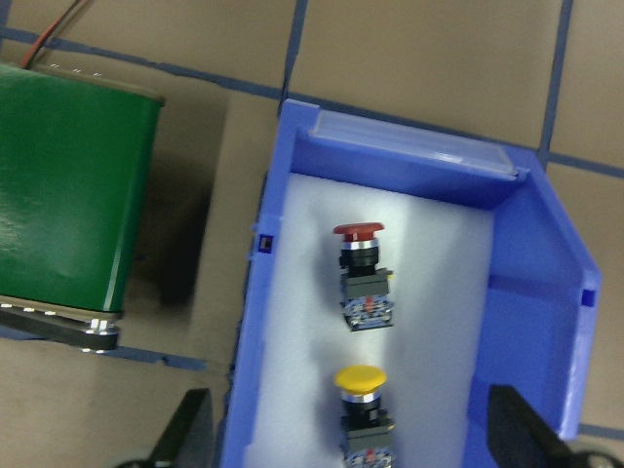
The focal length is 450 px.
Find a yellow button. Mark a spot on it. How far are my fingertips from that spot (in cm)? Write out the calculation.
Where the fingertips would meet: at (347, 397), depth ~ 16.0 cm
Yellow button: at (356, 379), depth ~ 33.2 cm
Forward = object depth - fingertip depth = 33.2 - 16.0 = 17.2 cm
Right of the fingertips ~ 1.9 cm
Down from the fingertips ~ 4.9 cm
Distance = sqrt(forward**2 + right**2 + down**2) = sqrt(17.2**2 + 1.9**2 + 4.9**2) = 18.0 cm
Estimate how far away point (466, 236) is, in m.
0.370
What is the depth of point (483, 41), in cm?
41.0
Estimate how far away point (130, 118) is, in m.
0.310
